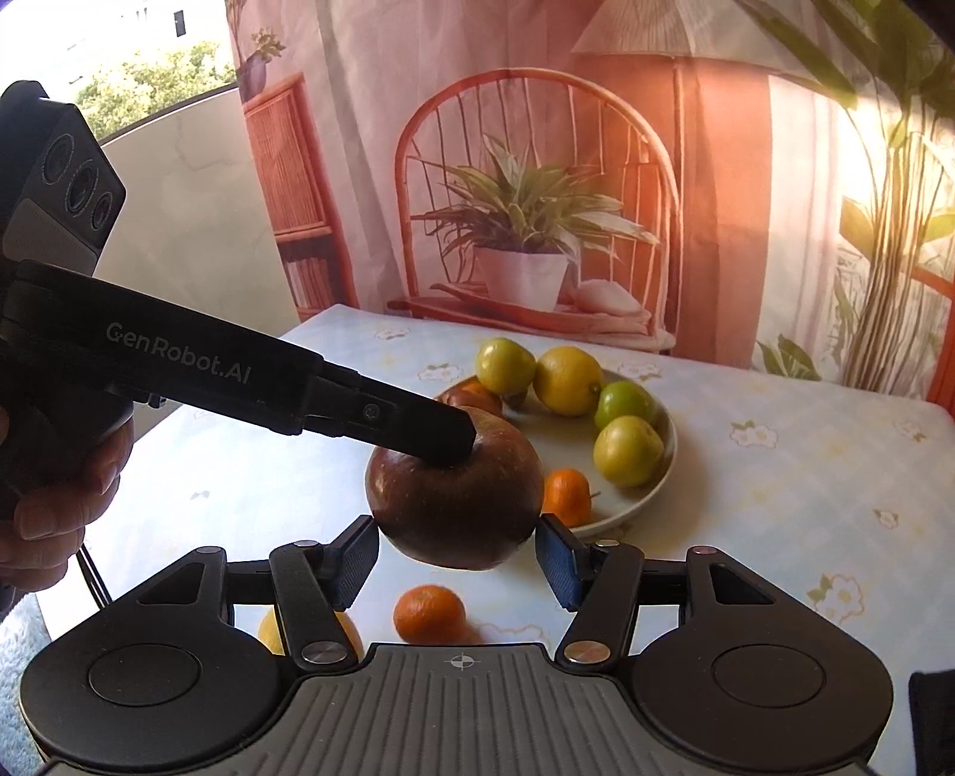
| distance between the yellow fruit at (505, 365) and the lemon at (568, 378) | 0.049 meters. |
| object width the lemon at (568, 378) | 0.053 meters. |
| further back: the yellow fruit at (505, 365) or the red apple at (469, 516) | The yellow fruit. |
